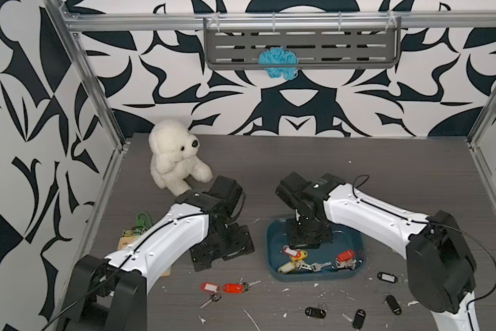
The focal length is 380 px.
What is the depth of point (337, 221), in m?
0.676
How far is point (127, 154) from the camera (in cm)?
119.1
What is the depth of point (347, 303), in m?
0.895
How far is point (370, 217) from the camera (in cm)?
60.9
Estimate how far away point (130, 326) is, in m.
0.450
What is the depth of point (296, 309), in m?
0.879
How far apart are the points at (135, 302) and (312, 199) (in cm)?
34.1
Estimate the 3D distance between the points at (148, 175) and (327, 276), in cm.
58.1
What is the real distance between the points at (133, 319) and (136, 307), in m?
0.015
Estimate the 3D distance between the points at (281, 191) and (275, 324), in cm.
31.9
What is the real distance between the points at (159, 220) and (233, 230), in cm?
25.3
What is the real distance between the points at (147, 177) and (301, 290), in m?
0.543
